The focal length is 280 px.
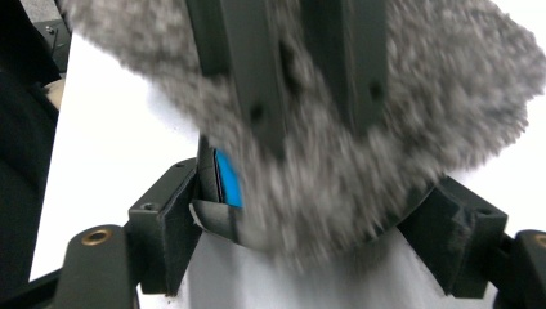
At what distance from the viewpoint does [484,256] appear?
0.219ft

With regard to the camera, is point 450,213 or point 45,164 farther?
point 45,164

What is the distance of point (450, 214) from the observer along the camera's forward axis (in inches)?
2.83

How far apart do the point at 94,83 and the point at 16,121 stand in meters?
0.128

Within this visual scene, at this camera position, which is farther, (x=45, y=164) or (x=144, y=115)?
(x=45, y=164)

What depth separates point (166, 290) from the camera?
7.4cm

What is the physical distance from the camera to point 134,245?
0.069 meters

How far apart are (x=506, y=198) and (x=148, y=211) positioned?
0.124m

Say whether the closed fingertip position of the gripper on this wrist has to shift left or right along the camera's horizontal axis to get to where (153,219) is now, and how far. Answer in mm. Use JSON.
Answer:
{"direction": "left", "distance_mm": 37}

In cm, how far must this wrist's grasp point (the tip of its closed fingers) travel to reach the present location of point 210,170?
3.8

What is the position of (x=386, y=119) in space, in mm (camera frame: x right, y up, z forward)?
(28, 9, 68)

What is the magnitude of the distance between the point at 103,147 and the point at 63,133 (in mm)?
22

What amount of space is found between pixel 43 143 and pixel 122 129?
126 mm

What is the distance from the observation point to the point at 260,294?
0.301ft

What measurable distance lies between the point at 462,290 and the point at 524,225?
53 mm

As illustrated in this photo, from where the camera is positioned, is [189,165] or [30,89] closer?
[189,165]

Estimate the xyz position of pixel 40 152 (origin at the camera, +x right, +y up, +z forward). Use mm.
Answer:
(-164, 1, 197)

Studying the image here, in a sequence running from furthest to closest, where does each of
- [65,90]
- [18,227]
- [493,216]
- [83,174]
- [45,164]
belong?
[45,164] → [18,227] → [65,90] → [83,174] → [493,216]

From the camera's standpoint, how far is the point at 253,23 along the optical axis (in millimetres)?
42

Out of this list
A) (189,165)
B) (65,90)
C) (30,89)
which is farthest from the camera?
(30,89)

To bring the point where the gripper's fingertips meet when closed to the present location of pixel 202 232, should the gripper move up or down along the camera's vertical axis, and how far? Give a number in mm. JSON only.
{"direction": "down", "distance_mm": 22}

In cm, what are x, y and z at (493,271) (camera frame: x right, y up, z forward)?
(5.2, -2.7, 6.5)

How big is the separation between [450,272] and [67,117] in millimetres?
157

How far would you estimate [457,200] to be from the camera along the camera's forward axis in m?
0.070

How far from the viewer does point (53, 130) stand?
0.212 m

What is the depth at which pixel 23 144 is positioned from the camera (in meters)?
0.199

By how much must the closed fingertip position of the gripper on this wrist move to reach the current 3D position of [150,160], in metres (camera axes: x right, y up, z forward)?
(-0.060, 0.004, 0.004)
